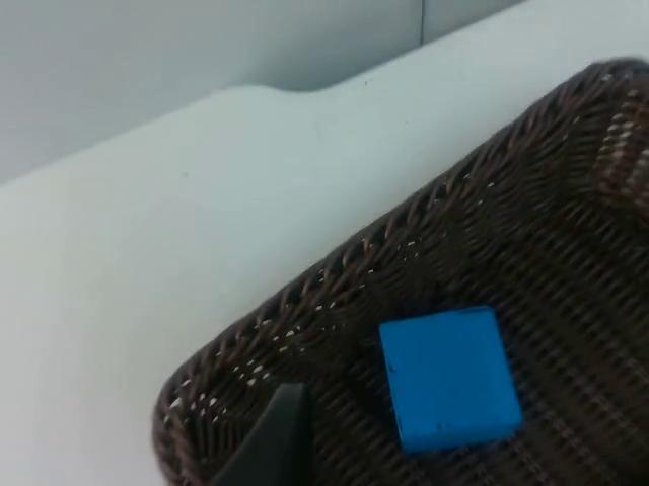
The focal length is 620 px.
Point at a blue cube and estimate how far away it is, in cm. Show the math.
Pixel: (449, 379)
Edges: (389, 391), (510, 368)
Span in pixels = √((510 − 389)² + (391 − 368)²) = 123 px
True span ≈ 5.0 cm
Distance from the camera = focal length × true span ÷ span in pixels = 620 × 5.0 ÷ 123 = 25.2 cm
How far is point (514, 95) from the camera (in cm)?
37.1
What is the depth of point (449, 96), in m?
0.375
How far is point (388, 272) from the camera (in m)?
0.290
